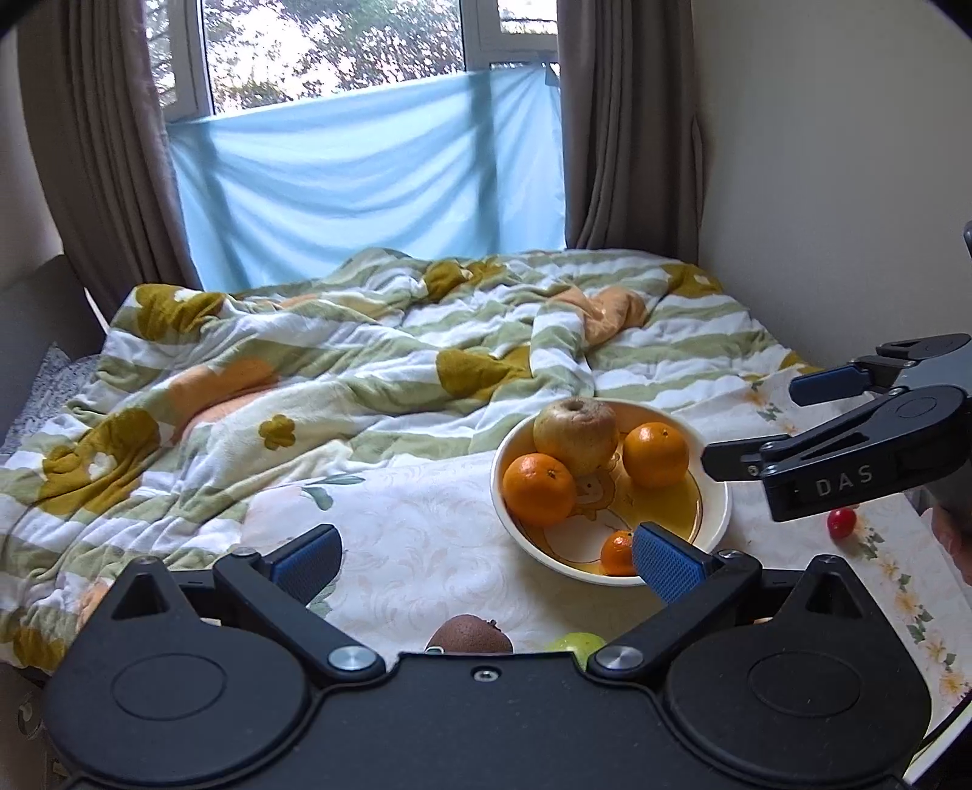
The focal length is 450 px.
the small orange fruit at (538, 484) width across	5.8 cm
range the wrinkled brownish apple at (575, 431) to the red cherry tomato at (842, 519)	25.8 cm
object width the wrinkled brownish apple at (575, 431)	6.6 cm
